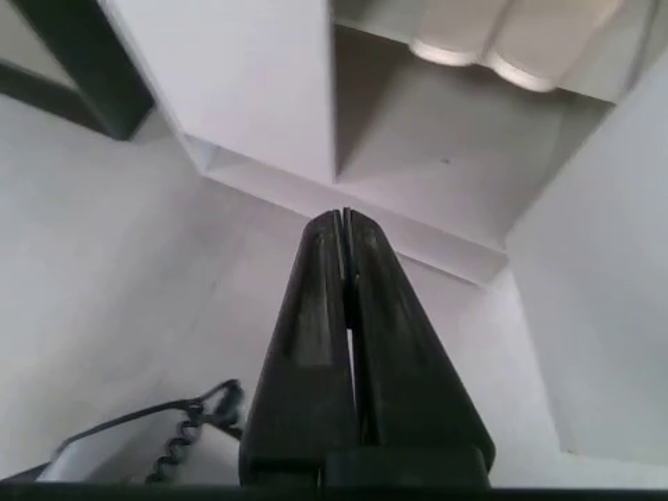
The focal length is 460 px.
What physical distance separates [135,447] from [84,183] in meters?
0.564

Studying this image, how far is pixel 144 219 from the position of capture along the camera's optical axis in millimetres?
836

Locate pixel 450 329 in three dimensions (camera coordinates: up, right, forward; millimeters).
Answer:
(-123, 182, 725)

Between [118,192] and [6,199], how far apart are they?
0.246 m

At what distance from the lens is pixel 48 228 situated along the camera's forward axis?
2.778 ft

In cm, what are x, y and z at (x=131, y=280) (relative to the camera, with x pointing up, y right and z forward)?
(-5.4, -36.5, 79.7)

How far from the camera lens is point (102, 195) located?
86.1 centimetres

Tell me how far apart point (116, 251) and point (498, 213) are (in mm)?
659

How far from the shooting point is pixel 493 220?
0.652 metres

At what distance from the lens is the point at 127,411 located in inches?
28.64

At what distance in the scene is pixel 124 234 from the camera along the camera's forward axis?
828mm

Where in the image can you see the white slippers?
(487, 57)

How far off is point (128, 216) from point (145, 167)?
0.348 feet

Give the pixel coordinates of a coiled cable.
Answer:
[194, 418]

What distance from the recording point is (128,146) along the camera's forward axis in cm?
88.6

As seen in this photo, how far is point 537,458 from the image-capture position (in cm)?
65.5
